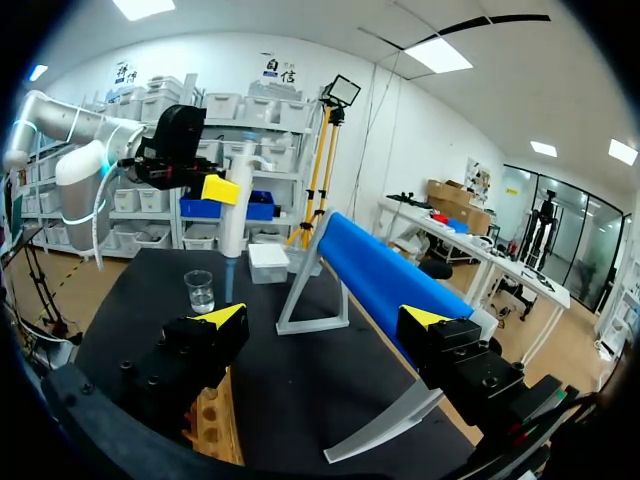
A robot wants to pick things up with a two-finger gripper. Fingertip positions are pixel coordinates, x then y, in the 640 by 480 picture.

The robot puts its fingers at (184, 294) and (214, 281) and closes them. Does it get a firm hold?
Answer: Yes

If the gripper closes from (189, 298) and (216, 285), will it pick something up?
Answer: Yes

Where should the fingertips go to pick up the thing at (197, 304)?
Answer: [[182, 290], [217, 285]]

